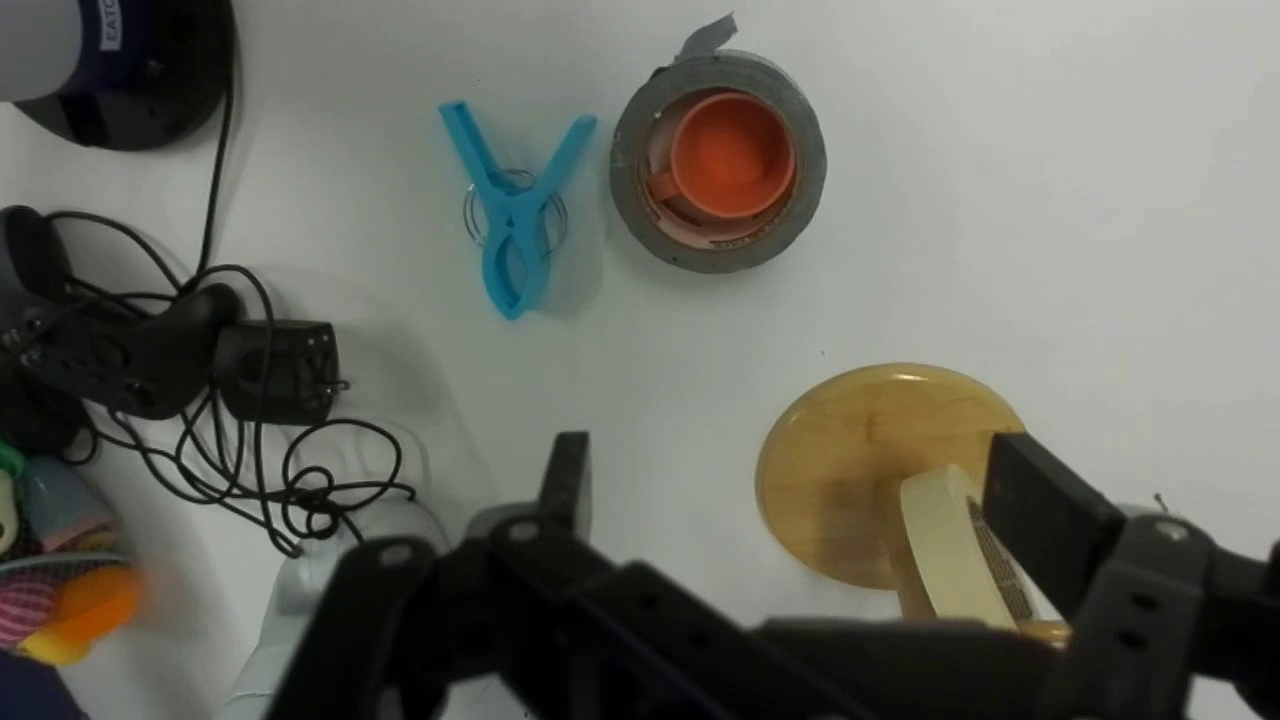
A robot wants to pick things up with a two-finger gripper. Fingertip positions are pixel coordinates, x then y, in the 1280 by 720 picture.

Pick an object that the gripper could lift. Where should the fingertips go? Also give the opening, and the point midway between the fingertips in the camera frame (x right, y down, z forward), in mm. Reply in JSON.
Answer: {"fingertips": [[473, 206], [584, 223]], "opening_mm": 64, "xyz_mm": [-64, -82, 411]}

